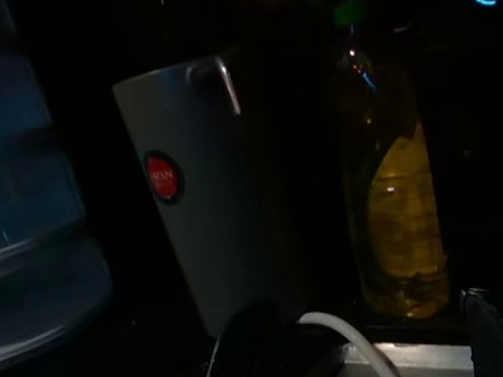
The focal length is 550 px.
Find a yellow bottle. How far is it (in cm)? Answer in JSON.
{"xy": [387, 170], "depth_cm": 44.1}
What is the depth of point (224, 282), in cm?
46.4
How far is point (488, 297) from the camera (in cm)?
9.8
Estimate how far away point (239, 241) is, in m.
0.452
